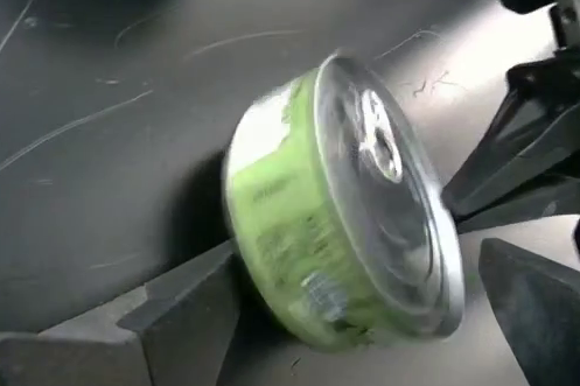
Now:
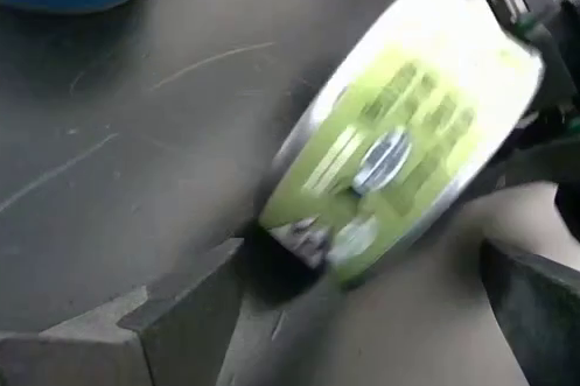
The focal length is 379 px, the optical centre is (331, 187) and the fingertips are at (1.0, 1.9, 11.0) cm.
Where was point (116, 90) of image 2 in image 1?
[154, 50]
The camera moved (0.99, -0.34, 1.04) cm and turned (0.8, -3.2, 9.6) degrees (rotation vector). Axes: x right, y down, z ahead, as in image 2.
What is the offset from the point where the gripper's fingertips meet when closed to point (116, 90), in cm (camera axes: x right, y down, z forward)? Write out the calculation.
Match in image 1: (154, 50)
Lens distortion: small
Corrected for the turn = (154, 50) rotated by (-0.8, 3.2, -9.6) degrees = (161, 88)
Parallax in x = 161 - 116 = 45 px
Pixels from centre = 161 - 331 = -170 px
Depth = (focal length * move right - pixels from centre * move ahead) / parallax = (379 * 0.99 - (-170) * 1.04) / 45 = (375.21 - (-176.8)) / 45 = 552.01 / 45 = 12.3 cm
Right of the camera = (x - centre x) * depth / focal length = (116 - 331) * 12.3 / 379 = -7.0 cm
Down from the camera = (y - centre y) * depth / focal length = (90 - 187) * 12.3 / 379 = -3.1 cm
From the fingertips = (right, down, depth) - fingertips = (-7.0, -3.1, 12.3) - (1.0, 1.9, 11.0) = (-8.0, -5.0, 1.3) cm
Between the fingers? no
